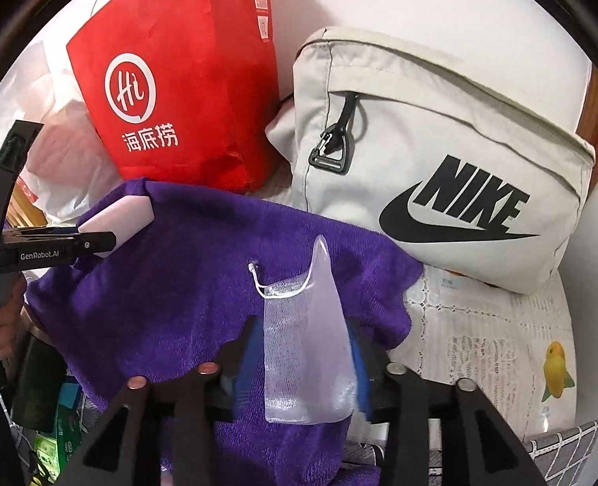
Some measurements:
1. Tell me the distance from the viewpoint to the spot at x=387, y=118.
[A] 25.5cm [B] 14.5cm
[B] 14.5cm
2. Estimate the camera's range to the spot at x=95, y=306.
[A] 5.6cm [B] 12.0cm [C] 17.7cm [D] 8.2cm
[C] 17.7cm
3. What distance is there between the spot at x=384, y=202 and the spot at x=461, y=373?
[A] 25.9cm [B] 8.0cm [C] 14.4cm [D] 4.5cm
[C] 14.4cm
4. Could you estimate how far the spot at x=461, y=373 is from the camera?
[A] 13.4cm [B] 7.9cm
[A] 13.4cm
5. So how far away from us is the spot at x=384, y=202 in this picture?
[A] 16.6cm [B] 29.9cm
[A] 16.6cm
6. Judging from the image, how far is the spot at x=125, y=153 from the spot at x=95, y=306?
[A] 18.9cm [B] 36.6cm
[A] 18.9cm
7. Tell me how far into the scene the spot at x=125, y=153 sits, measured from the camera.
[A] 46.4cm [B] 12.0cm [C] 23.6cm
[C] 23.6cm
